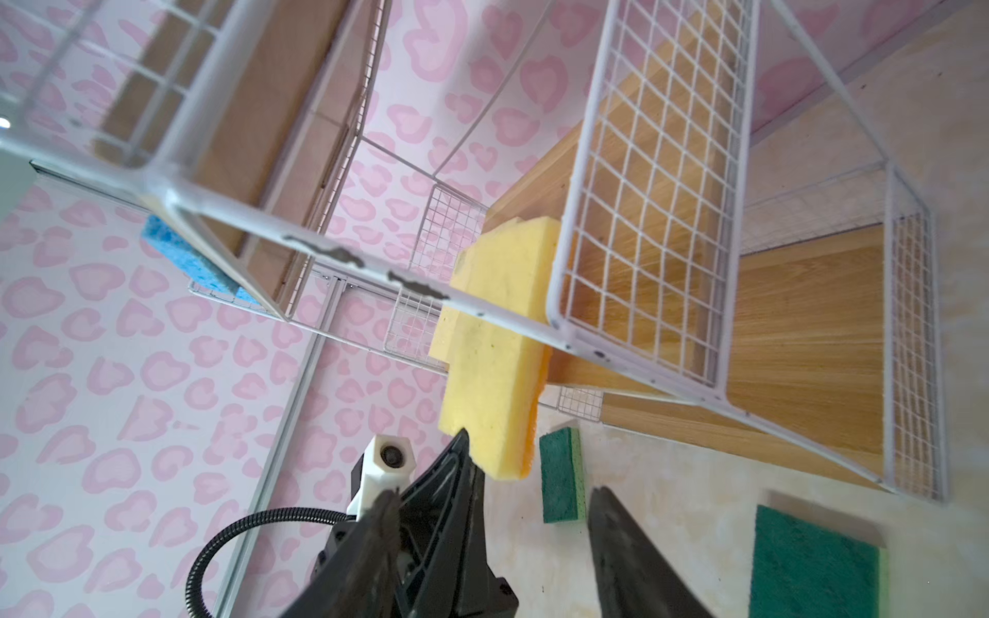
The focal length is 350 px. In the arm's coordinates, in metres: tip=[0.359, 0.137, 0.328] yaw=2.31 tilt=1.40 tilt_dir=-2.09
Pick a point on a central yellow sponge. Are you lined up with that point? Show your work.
Central yellow sponge: pixel (510, 252)
Where the gripper would land if lowered straight down: (940, 582)
Offset right in the image: about -0.003 m
Offset up in the image: about 0.118 m
Image right, in the arm's axes = (cos(yaw), sin(yaw)) = (cos(2.31), sin(2.31)) = (-0.674, 0.739)
Image up, in the arm's axes = (-sin(yaw), cos(yaw)) = (-0.739, -0.674)
Move = offset right * image right + offset up * image up = -0.003 * (-0.674, 0.739) + 0.118 * (-0.739, -0.674) = (-0.085, -0.082) m
New position = tip + move = (0.359, 0.137) + (-0.085, -0.082) = (0.274, 0.055) m
Length of the move = sqrt((-0.085)^2 + (-0.082)^2) = 0.118 m
Lined up (within 0.02 m)? 0.118 >= 0.02, so no
